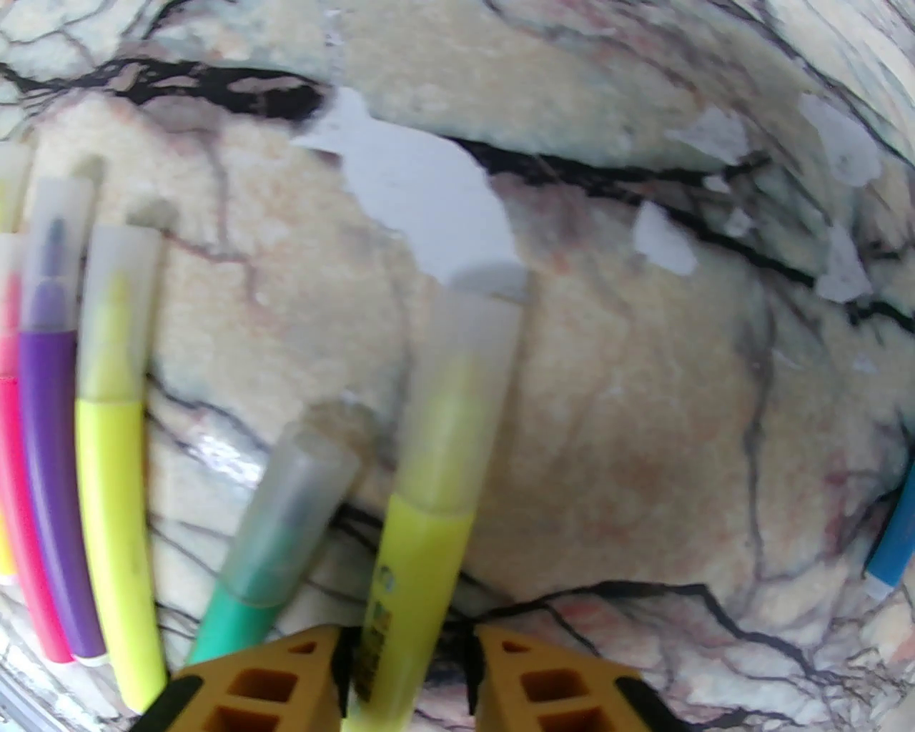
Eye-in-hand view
Suppose someone at the camera is told the yellow pen at 418,565 is leftward of the green pen at 239,604. Were they told the truth?
=> no
If you scanned the image starting at its right edge, which would you reach last, the yellow pen at 418,565 or the green pen at 239,604?
=> the green pen
